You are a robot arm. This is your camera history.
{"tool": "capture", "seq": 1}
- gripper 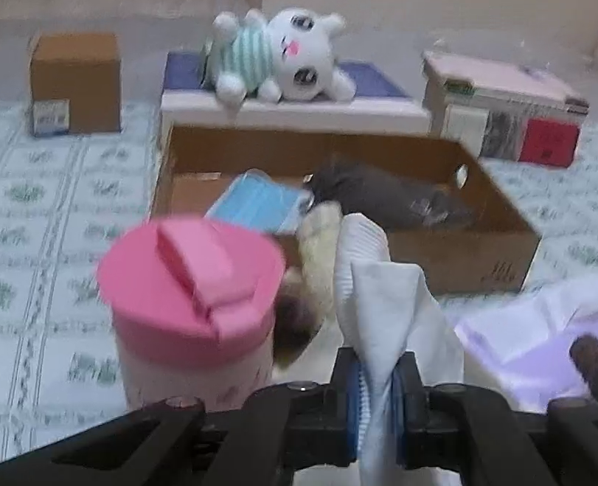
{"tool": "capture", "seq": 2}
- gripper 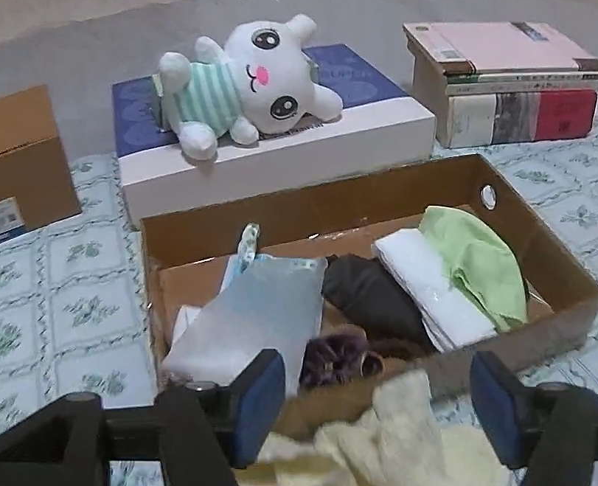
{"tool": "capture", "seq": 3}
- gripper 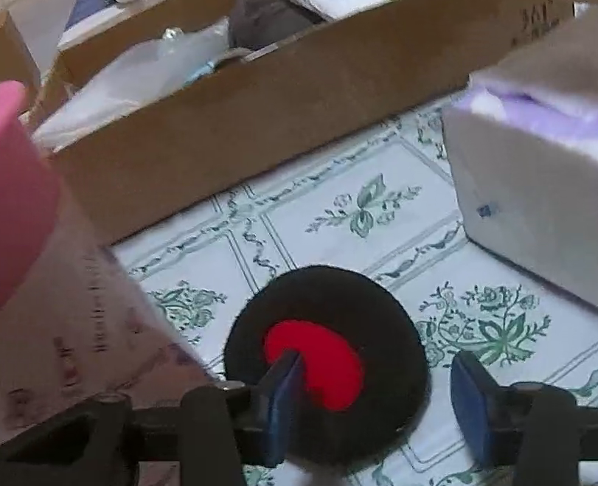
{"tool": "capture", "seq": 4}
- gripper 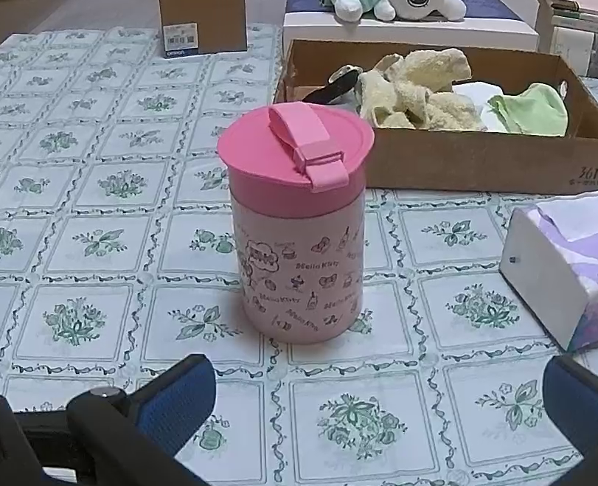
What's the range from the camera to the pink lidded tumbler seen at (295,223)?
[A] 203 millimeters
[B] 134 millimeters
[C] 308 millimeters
[C] 308 millimeters
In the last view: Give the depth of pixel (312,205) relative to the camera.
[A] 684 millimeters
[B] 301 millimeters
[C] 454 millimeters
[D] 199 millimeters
[B] 301 millimeters
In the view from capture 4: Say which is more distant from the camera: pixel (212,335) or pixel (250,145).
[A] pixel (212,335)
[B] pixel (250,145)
[A] pixel (212,335)
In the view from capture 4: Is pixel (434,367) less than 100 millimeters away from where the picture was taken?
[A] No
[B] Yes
[A] No
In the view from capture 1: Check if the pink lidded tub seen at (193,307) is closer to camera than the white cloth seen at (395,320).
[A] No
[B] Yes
[A] No
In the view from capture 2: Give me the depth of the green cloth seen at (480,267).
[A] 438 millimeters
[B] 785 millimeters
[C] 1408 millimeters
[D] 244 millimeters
[A] 438 millimeters
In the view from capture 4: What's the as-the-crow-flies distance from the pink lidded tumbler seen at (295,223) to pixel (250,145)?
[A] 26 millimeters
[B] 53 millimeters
[B] 53 millimeters
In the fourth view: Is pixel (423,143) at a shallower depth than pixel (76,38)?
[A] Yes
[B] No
[A] Yes
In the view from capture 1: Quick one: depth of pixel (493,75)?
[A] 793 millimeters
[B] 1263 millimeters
[A] 793 millimeters
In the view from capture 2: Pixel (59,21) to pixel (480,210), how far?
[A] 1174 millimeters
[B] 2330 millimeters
[A] 1174 millimeters
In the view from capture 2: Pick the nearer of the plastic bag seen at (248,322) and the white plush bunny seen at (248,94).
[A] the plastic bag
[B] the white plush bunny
[A] the plastic bag
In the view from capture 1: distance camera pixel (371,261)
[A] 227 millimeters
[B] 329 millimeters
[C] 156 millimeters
[C] 156 millimeters
